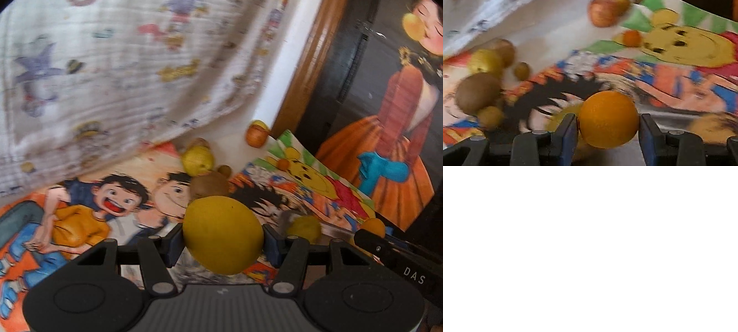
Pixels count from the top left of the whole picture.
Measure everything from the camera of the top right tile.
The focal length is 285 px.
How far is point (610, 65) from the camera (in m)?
0.413
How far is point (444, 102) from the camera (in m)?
0.356
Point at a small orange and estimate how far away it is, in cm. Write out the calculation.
Pixel: (609, 120)
Opposite edges: (604, 91), (613, 148)
Size in the image = sqrt((613 - 604)^2 + (148 - 91)^2) = 58 px
True size ≈ 2.9 cm
Distance from the camera = focal length * true size / size in the image = 285 * 2.9 / 58 = 14.2 cm
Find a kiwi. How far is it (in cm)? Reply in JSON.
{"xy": [478, 91], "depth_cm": 31.0}
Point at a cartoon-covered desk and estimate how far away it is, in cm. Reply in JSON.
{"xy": [719, 80], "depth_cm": 32.2}
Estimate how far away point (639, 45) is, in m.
0.483
